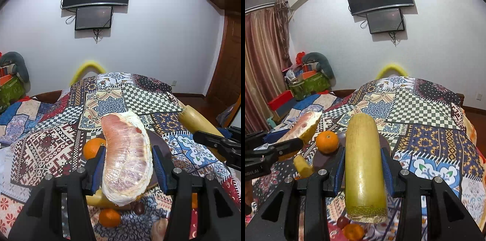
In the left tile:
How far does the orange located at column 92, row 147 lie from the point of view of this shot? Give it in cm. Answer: 21.8 centimetres
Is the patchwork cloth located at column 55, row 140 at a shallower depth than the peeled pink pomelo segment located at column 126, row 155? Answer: No
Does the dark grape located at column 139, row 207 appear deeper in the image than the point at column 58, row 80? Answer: No
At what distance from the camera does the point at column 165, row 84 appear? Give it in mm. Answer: 636 millimetres
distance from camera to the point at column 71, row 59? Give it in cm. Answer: 112.3 centimetres
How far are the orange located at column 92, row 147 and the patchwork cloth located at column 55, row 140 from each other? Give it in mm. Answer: 125 millimetres
